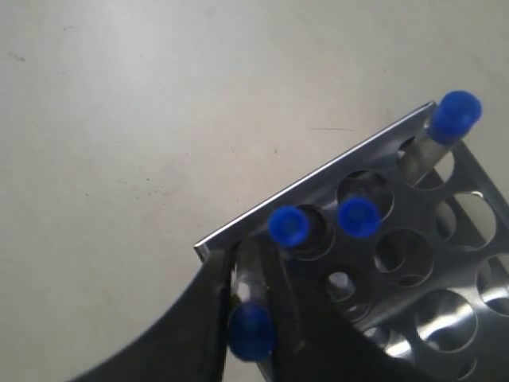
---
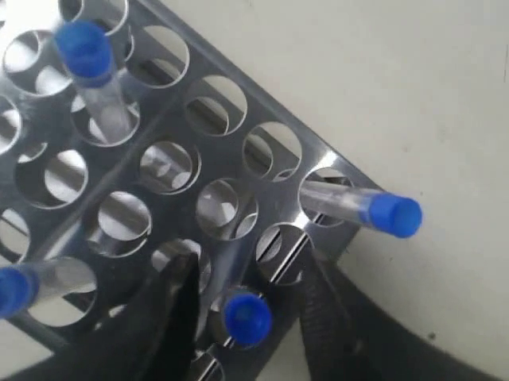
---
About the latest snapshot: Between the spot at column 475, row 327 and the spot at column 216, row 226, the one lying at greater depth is the spot at column 475, row 327.
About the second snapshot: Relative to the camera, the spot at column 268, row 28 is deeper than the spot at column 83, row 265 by 10.6 cm.
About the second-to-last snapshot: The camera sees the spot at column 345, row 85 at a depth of 24.3 cm.
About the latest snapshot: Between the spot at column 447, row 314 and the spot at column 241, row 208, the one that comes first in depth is the spot at column 241, row 208.
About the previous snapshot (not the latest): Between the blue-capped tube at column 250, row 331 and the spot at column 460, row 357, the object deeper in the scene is the spot at column 460, row 357.
